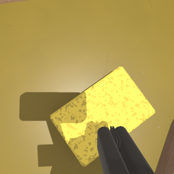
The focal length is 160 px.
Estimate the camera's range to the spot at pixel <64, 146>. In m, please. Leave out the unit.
0.199
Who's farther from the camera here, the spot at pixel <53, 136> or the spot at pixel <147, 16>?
spot at pixel <147, 16>
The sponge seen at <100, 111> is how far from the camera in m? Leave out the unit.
0.179
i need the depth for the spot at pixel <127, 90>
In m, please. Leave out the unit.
0.186
